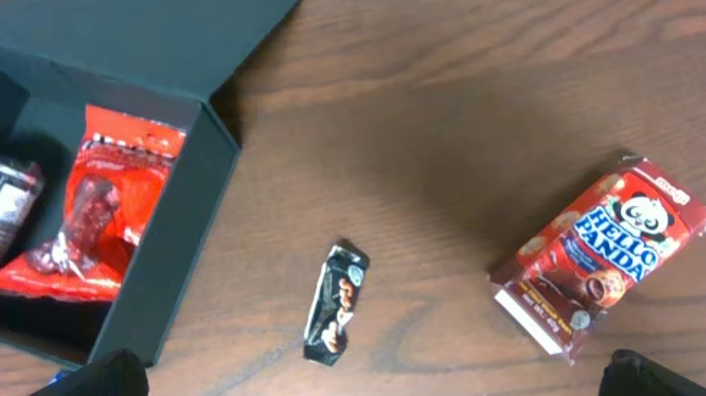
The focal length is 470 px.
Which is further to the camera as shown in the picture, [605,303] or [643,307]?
[643,307]

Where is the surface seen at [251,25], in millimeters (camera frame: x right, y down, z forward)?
(-78, -133, 370)

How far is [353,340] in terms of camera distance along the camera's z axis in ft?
1.11

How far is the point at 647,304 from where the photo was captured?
13.12 inches

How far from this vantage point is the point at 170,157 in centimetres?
35.8

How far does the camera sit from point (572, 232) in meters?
0.31

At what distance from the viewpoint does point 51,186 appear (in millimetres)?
385

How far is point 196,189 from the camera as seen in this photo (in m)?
0.33

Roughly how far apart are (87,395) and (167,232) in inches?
9.58

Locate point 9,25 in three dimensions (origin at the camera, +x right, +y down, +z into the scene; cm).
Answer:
(-24.3, -12.2, 34.4)

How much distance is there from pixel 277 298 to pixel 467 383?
0.15m

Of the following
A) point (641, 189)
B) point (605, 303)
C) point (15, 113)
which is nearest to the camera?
point (605, 303)

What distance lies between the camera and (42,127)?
15.80 inches

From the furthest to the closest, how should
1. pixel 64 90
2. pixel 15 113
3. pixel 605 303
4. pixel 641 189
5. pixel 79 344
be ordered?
pixel 15 113 → pixel 64 90 → pixel 79 344 → pixel 641 189 → pixel 605 303

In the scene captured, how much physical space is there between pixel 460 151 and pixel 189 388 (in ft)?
0.89

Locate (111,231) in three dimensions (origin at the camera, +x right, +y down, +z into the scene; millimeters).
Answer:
(-168, 23, 331)

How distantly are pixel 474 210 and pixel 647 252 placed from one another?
4.77 inches

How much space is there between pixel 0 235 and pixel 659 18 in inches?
21.78

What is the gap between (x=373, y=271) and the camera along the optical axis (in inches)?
13.90

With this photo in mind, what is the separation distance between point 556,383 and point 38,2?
47.3 centimetres

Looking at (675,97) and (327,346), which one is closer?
(327,346)

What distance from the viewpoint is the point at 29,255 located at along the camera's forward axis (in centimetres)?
32.1

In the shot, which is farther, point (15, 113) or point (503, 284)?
point (15, 113)
